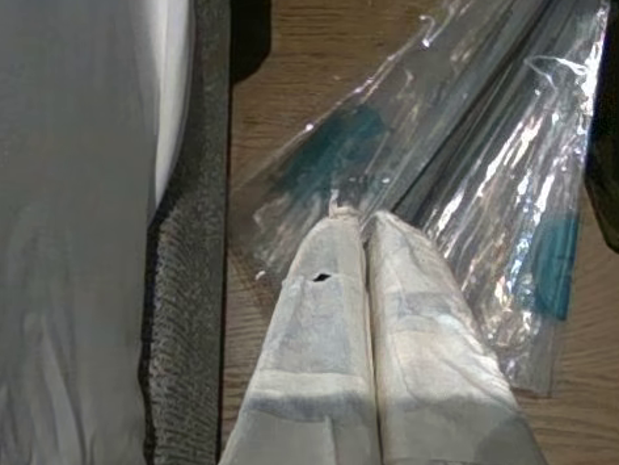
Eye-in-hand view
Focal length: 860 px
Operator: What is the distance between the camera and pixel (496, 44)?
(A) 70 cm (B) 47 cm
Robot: A
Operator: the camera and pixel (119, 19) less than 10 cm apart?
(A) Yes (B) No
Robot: B
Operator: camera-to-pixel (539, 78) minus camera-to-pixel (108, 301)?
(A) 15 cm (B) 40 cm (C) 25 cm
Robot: B
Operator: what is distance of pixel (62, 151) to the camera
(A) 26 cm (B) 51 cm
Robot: A
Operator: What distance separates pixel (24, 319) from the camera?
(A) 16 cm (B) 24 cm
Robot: B
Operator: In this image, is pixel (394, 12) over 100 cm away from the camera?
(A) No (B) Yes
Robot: A
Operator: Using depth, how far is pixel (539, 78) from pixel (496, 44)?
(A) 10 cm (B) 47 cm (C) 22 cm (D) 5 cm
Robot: D
